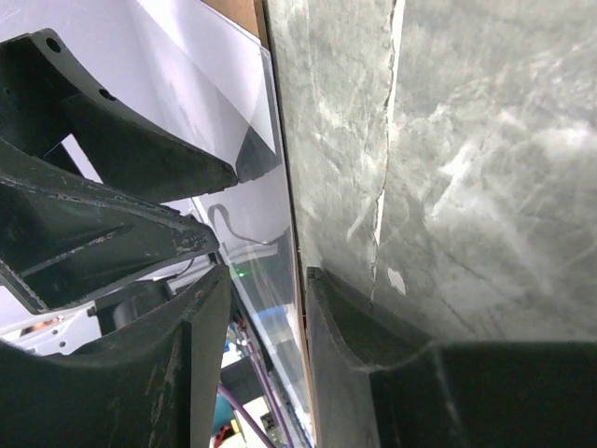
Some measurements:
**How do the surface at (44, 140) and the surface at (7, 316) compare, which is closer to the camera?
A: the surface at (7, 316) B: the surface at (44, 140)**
B

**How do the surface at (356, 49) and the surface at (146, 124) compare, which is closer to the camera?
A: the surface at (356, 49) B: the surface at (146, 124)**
A

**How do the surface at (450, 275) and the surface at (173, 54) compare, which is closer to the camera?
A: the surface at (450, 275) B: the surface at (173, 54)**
A

